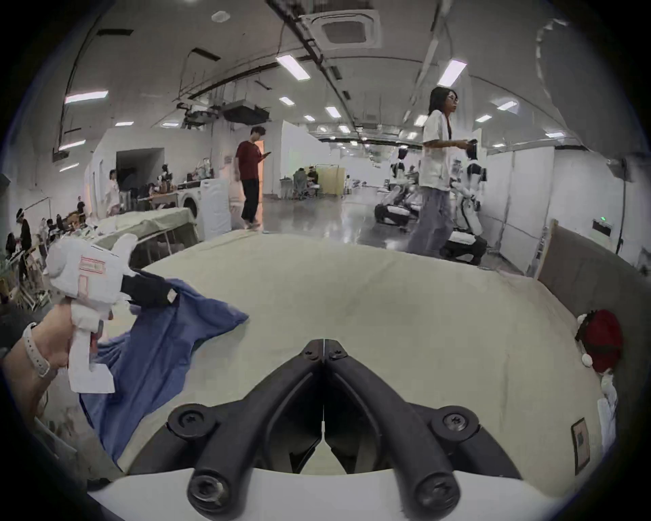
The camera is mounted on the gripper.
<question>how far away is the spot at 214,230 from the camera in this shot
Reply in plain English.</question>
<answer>The camera is 247 cm from the spot at 214,230.</answer>
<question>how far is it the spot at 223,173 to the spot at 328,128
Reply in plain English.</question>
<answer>Roughly 476 cm in a straight line.</answer>
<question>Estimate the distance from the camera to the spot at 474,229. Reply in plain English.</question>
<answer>Roughly 199 cm from the viewpoint.</answer>
